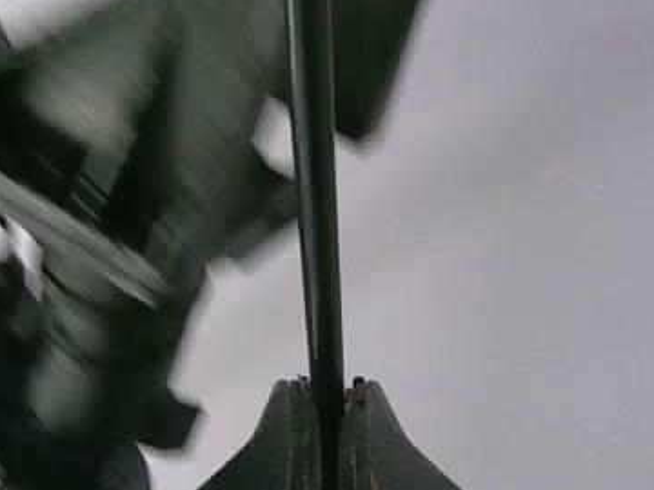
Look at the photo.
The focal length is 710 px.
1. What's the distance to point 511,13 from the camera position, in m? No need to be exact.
0.64 meters
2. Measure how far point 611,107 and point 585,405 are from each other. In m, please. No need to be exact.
0.27 meters
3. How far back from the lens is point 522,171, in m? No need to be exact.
0.64 meters
